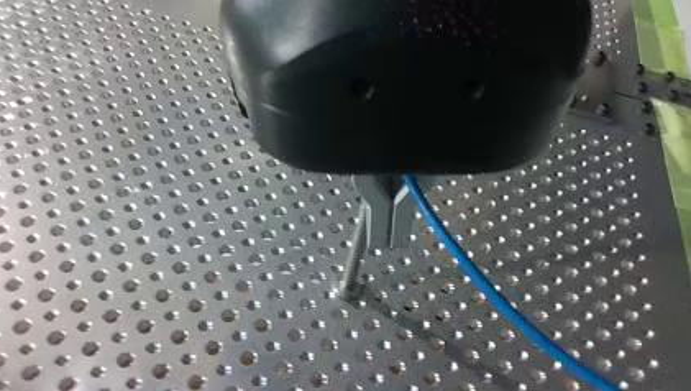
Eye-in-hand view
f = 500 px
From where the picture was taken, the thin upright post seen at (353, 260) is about 278 mm away.
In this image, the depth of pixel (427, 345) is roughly 289 mm.
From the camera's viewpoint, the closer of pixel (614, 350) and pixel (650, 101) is pixel (614, 350).
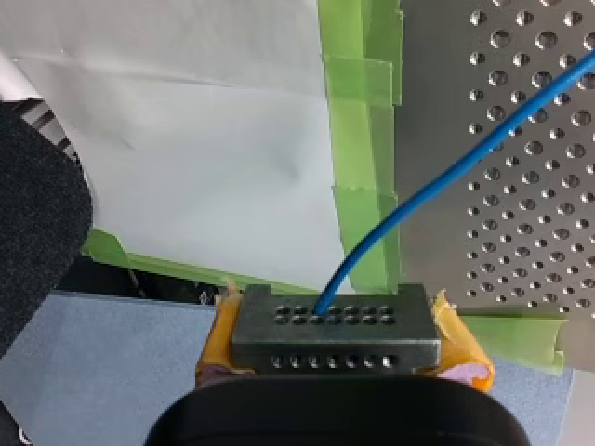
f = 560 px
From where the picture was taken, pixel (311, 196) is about 385 mm away.
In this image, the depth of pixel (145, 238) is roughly 522 mm.
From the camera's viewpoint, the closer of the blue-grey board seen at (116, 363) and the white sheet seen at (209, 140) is the white sheet.
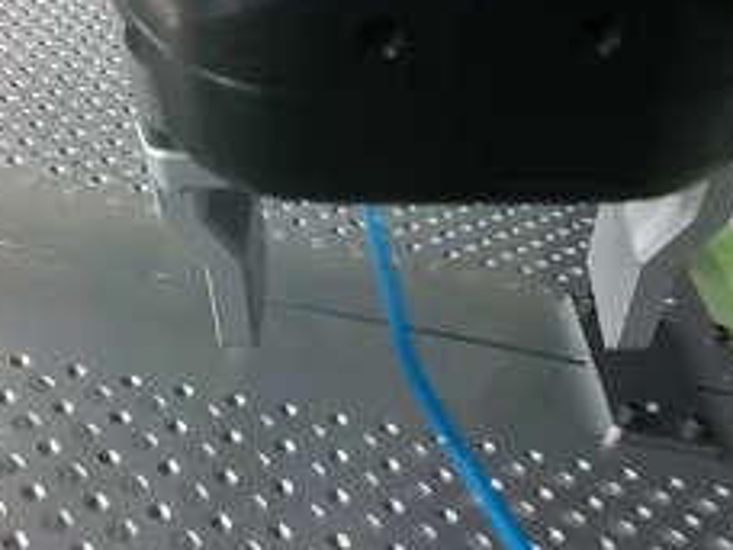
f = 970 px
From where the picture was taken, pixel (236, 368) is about 387 mm away.
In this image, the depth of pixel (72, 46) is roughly 589 mm.
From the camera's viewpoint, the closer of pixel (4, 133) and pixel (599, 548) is pixel (599, 548).
